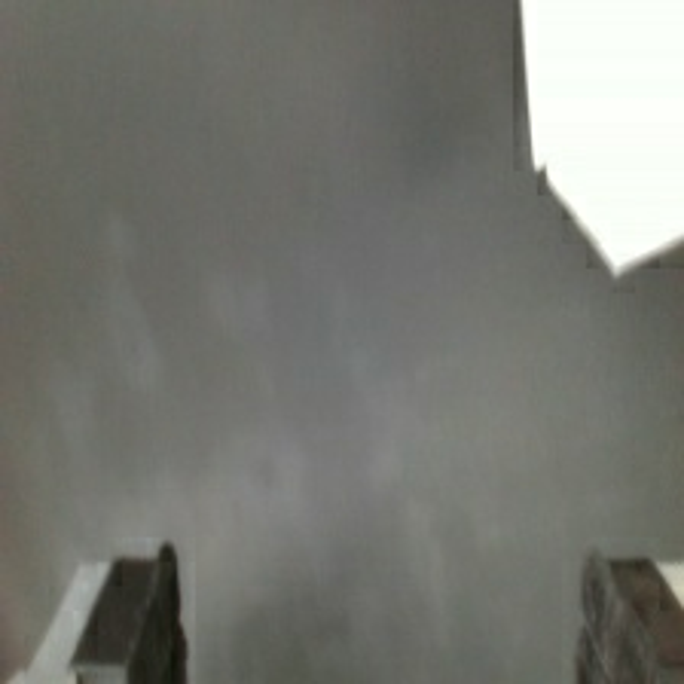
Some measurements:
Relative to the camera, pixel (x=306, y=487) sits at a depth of 0.147 metres.
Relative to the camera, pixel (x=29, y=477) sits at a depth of 0.148 metres.
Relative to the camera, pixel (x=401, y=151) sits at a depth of 0.123 metres.
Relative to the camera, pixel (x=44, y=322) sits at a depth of 0.136 metres.
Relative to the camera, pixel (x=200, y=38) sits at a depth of 0.118 metres.
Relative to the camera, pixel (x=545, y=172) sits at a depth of 0.124 metres.
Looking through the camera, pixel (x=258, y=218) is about 0.128 metres away.
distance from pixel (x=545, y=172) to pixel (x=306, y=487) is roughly 0.083 metres
